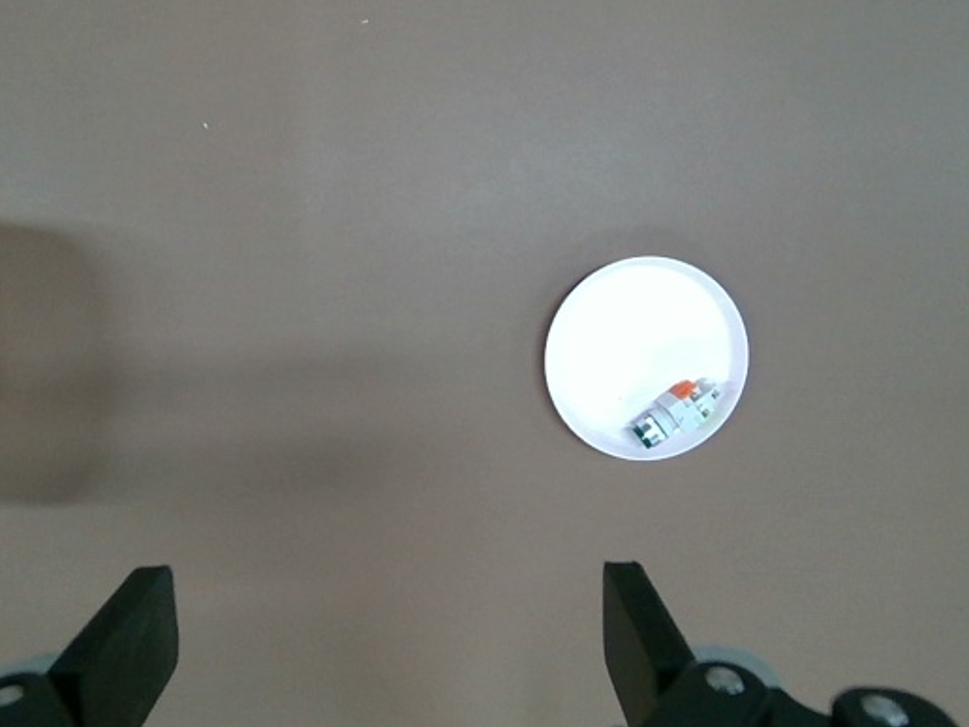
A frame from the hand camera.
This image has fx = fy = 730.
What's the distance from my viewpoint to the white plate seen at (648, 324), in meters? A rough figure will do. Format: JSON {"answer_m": 0.66}
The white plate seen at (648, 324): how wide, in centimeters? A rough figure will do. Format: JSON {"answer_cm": 18}
